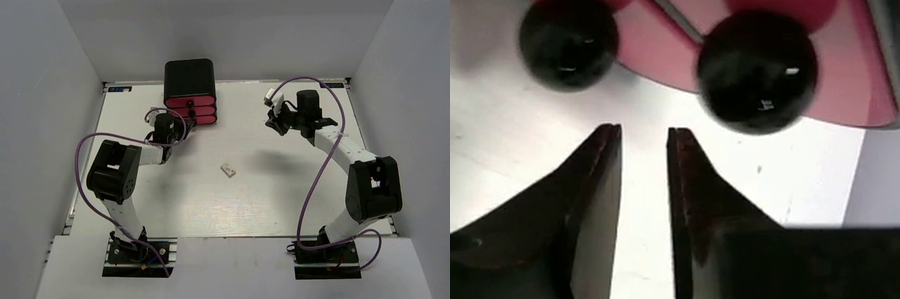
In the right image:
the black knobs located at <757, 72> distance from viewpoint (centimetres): 13.1
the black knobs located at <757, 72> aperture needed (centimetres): 2.8
